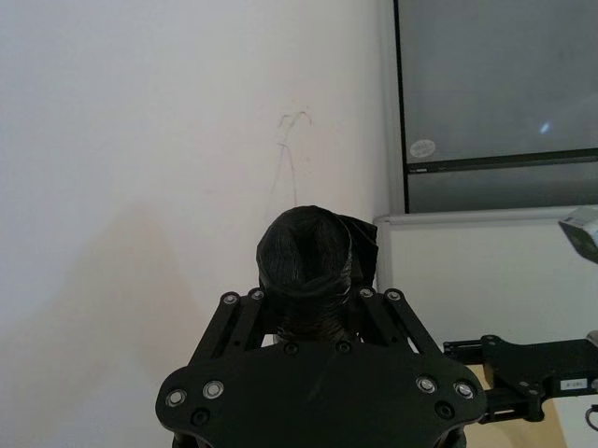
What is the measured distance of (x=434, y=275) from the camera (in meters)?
0.868

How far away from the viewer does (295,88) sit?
0.448 m

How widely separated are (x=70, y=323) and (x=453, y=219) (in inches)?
32.06

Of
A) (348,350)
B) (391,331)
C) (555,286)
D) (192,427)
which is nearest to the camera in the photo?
(192,427)

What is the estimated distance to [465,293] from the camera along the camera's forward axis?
85.2 cm

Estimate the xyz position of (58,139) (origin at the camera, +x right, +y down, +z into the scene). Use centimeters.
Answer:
(-10.9, -3.9, 16.5)

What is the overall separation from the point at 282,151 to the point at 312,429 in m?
0.343

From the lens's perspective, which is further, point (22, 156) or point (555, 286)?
point (555, 286)

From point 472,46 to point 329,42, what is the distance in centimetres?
81.8

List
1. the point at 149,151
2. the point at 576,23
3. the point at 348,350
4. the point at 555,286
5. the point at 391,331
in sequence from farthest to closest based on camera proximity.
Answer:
the point at 576,23 > the point at 555,286 > the point at 149,151 > the point at 391,331 > the point at 348,350

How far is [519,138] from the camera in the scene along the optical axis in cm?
118.6

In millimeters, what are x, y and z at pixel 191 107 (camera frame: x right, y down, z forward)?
(-75, -82, 256)

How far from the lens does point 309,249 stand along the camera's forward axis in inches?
6.26

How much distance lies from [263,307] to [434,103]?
127.4 cm

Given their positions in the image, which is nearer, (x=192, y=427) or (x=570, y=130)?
(x=192, y=427)

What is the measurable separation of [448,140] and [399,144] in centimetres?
16.5

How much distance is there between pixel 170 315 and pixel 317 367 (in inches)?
6.00

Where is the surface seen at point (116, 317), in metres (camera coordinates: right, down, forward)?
(-0.097, 0.050, 0.196)

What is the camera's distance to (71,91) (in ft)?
0.562

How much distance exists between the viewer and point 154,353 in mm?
222

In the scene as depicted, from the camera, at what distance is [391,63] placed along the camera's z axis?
1.216 m

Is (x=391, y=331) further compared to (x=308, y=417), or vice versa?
(x=391, y=331)

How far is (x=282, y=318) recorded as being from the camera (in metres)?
0.156
